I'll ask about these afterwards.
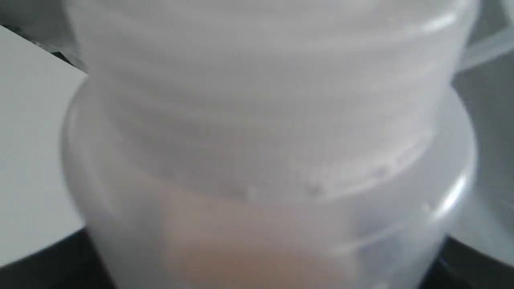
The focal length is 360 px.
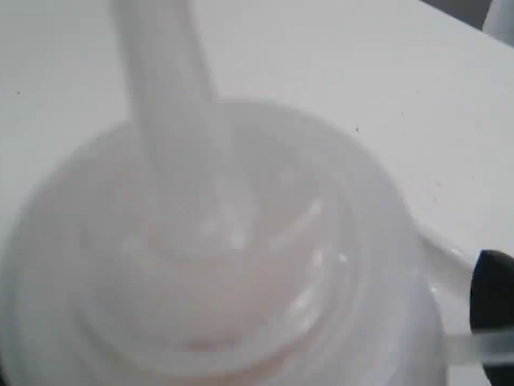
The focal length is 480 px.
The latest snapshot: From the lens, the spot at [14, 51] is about 37 cm away.
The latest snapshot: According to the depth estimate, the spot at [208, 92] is 33 cm from the camera.
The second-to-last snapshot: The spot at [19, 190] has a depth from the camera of 48 cm.
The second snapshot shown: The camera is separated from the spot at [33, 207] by 28 cm.
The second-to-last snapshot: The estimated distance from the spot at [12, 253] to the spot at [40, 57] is 46 cm.
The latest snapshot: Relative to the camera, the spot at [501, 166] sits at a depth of 29 cm.
